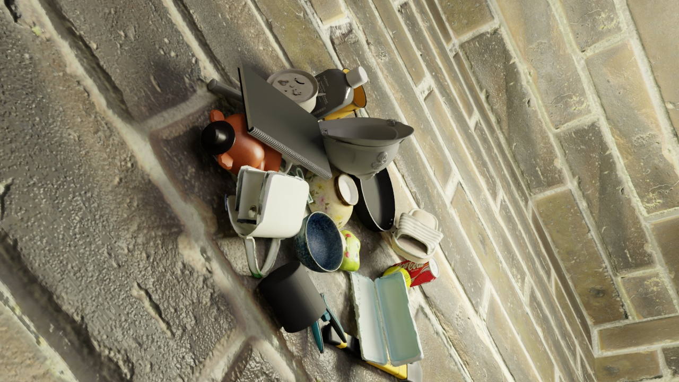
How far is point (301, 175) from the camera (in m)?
0.945
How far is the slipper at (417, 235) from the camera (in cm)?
118.0
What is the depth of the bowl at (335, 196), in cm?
102.7
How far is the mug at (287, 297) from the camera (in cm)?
80.9
